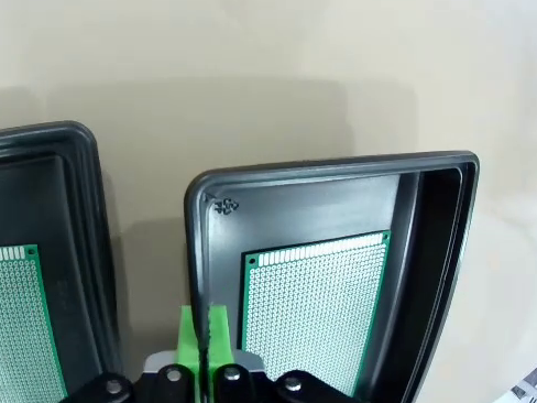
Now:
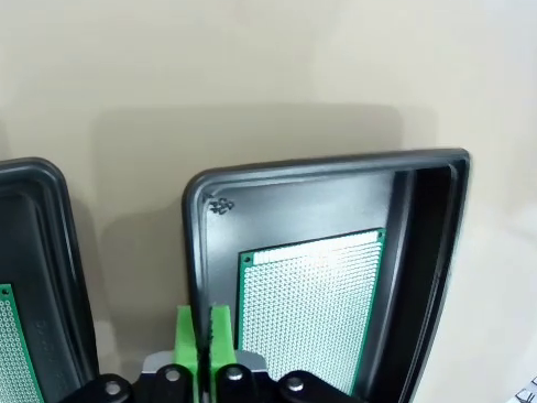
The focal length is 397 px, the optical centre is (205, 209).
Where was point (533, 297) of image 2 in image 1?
[527, 287]
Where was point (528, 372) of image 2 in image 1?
[526, 364]
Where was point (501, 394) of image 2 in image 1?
[497, 386]
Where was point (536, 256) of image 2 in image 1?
[528, 244]
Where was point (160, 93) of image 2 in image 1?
[176, 75]
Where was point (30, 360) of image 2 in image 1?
[49, 320]
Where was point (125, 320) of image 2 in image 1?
[140, 283]
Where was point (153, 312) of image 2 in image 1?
[166, 275]
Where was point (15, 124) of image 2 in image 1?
[49, 99]
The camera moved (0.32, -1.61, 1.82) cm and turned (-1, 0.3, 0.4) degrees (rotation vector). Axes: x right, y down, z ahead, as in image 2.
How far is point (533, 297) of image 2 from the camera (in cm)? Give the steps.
Same point in image 1: (527, 287)
Lens distortion: too large to triangulate
Depth by eye ≈ 29.9 cm
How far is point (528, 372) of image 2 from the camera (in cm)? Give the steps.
Same point in image 1: (526, 364)
Lens distortion: too large to triangulate
Depth by eye ≈ 37.9 cm
